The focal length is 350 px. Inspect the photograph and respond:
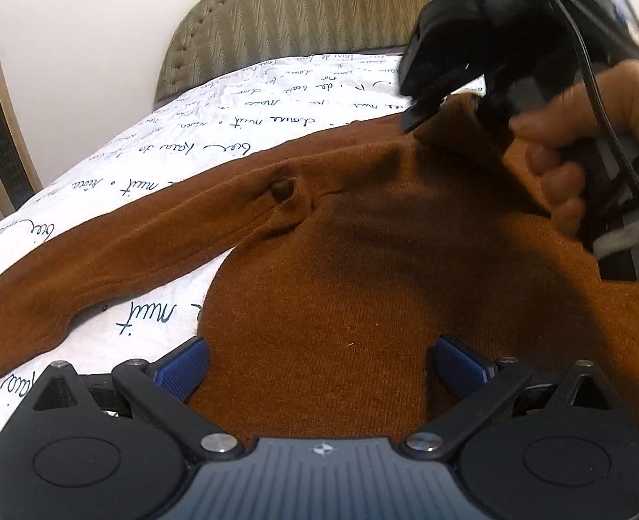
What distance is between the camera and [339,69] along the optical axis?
1.780 ft

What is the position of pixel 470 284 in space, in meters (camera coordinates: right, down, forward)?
(0.075, 0.012, 0.162)

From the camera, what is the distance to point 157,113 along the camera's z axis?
1.752 ft

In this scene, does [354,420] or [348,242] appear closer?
[354,420]

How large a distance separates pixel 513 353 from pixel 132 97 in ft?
3.459

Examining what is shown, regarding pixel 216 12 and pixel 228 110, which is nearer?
pixel 228 110

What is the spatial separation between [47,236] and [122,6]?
860mm

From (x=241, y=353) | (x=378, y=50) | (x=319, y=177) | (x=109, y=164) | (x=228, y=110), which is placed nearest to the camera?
(x=241, y=353)

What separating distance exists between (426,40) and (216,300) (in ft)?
0.529

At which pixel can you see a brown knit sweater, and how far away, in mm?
(349,263), 178 mm

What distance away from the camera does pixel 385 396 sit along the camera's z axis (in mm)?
121

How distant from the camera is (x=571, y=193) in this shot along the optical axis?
0.384 ft

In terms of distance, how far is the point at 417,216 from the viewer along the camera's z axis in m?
0.207

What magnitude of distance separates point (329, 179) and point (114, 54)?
2.973 feet

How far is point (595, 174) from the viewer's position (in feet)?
0.341

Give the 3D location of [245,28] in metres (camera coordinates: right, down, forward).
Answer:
(-0.224, -0.692, 0.866)

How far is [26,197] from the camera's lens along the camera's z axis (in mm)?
592

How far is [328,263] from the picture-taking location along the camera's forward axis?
178 mm

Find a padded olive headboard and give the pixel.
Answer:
(326, 10)
